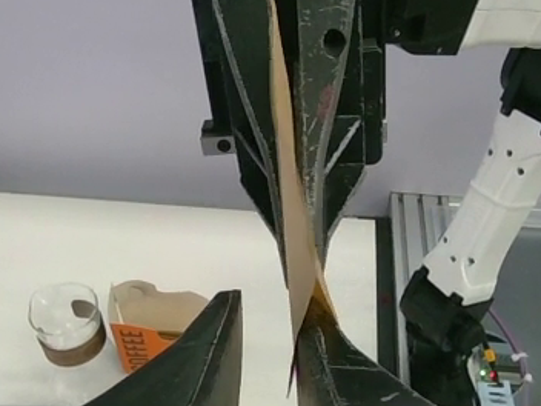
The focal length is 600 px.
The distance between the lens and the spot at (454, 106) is 34.1 inches.
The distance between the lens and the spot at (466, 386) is 27.2 inches.
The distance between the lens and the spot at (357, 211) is 39.6 inches.
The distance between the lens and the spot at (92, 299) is 26.2 inches.
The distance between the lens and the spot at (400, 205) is 37.5 inches.
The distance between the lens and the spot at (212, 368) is 3.8 inches.
